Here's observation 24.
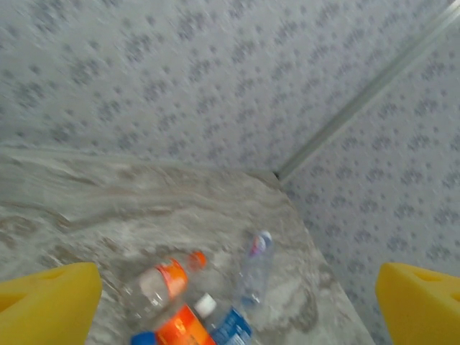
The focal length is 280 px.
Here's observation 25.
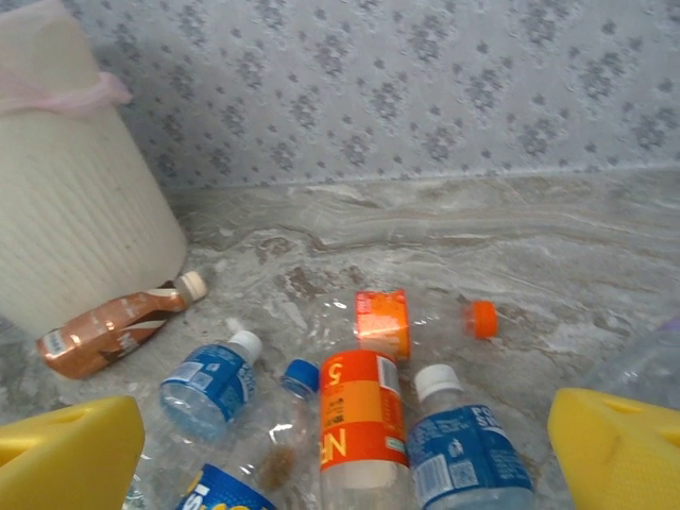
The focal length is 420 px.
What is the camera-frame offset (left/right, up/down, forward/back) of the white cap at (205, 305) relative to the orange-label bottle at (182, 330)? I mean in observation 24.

0.023 m to the right, 0.004 m up, 0.060 m forward

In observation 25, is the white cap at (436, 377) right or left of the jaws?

Right

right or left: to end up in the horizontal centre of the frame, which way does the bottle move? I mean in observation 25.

Right

